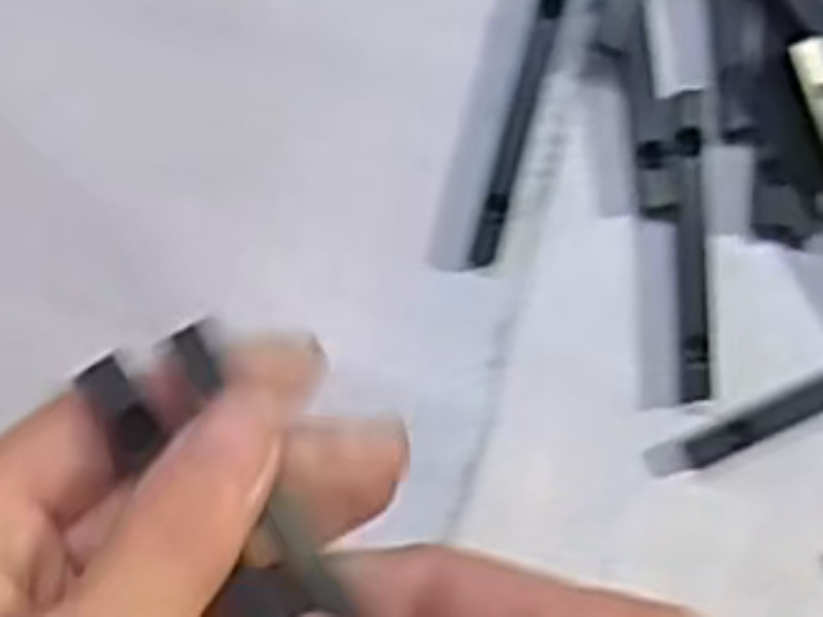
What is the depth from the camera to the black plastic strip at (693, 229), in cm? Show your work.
Opposite edges: (685, 90), (697, 403)
True size across the line of sight ≈ 7.8 cm
Size in the image = sqrt((697 - 685)^2 + (403 - 90)^2) = 313 px
Focal length ≈ 1520 px
Distance = focal length * true size / size in the image = 1520 * 7.8 / 313 = 37.9 cm
